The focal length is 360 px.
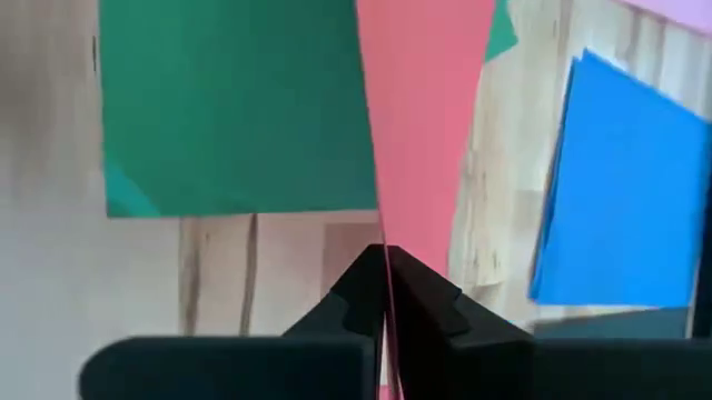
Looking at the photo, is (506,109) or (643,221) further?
(643,221)

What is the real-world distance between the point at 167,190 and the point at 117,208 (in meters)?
0.026

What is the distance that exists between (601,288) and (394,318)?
0.395 meters

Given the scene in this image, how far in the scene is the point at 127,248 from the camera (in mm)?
195

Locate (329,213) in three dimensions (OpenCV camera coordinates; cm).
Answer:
(-1.7, 0.9, 24.4)

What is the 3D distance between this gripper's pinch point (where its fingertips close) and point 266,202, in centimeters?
13.4

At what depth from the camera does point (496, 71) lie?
0.982ft

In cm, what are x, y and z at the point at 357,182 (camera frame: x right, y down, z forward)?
(0.1, -1.3, 25.1)

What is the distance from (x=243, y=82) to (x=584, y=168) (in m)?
0.329

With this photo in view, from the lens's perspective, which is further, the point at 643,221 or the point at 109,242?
the point at 643,221

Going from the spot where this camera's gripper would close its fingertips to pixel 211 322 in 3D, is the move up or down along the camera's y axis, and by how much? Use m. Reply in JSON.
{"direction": "down", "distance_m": 0.055}

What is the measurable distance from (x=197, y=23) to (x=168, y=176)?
8.7 cm

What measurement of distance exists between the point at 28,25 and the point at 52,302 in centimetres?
13.6

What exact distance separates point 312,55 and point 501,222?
0.209 meters

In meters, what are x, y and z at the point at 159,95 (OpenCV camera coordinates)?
(-0.107, -0.058, 0.196)

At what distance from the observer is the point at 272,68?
0.722ft

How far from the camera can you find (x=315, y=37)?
0.231 meters

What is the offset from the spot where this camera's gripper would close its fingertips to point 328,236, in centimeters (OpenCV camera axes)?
(-2.9, 0.5, 13.6)

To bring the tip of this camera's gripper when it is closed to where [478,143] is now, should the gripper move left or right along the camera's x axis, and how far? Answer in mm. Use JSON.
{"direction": "right", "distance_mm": 91}

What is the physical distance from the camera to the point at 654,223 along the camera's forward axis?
422mm

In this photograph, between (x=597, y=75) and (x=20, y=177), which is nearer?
(x=20, y=177)

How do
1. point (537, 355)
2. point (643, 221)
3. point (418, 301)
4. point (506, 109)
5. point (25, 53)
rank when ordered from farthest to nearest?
point (643, 221) → point (506, 109) → point (25, 53) → point (418, 301) → point (537, 355)

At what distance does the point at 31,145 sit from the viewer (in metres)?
0.174

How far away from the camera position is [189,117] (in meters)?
0.203

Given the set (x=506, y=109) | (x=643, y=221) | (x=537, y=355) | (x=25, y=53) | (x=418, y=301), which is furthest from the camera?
(x=643, y=221)

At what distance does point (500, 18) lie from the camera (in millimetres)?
296

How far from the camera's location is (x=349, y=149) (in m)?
0.247
